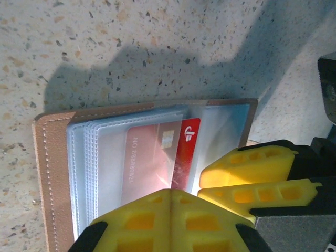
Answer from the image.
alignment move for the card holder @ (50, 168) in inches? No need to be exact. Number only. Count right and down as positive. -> [-2, -1]
